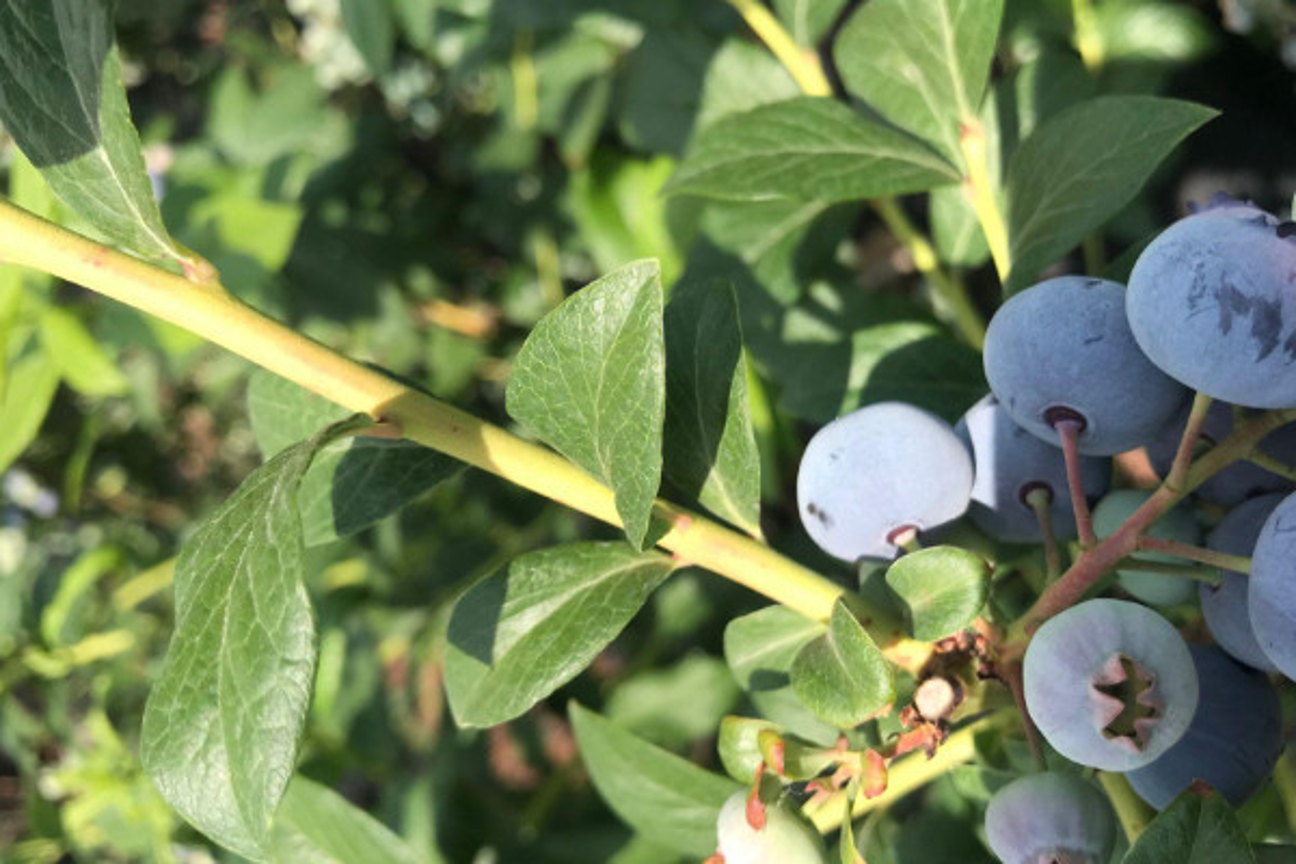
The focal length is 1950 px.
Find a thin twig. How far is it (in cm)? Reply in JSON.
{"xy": [1076, 480], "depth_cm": 15.8}
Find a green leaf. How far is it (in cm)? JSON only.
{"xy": [236, 659], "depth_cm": 15.0}
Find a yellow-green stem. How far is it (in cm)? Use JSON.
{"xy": [986, 195], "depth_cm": 19.3}
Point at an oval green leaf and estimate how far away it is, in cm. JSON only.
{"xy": [601, 385], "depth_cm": 15.7}
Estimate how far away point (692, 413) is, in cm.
17.5
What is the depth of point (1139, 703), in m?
0.149
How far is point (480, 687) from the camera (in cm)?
17.1
